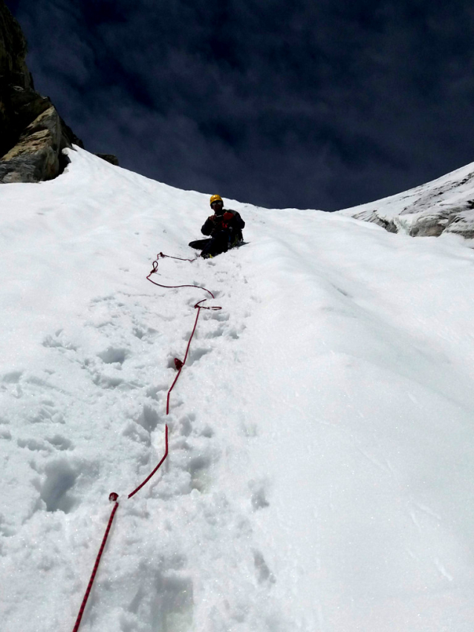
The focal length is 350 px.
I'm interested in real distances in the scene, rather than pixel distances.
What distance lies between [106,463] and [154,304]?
175 cm

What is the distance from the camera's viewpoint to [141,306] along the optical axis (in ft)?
9.82

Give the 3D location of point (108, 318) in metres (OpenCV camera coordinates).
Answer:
(-0.95, 0.02, 2.58)

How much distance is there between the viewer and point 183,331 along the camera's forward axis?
110 inches

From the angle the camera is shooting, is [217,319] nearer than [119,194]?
Yes

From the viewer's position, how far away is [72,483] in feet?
4.75

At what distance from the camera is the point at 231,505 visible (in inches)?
58.5

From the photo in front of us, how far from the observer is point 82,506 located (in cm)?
137

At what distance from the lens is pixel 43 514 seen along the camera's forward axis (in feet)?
4.22

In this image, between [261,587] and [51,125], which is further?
[51,125]

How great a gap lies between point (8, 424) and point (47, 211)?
4.44 metres

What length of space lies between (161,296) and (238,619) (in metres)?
2.60

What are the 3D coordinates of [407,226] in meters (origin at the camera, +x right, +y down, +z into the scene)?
(3.33, -1.76, 6.86)

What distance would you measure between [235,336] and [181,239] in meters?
3.54

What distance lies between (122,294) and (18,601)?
2321 millimetres

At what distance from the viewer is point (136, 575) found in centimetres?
119

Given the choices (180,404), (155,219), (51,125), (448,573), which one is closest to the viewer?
(448,573)

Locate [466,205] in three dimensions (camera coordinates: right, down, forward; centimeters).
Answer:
(402, -194, 615)

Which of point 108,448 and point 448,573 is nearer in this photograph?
point 448,573

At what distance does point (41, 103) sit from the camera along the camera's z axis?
10.1 m

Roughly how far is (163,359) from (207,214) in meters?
7.05

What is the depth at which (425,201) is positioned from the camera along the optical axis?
882 centimetres

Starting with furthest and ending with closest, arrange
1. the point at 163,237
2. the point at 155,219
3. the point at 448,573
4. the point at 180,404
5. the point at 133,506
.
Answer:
the point at 155,219 > the point at 163,237 > the point at 180,404 > the point at 133,506 > the point at 448,573
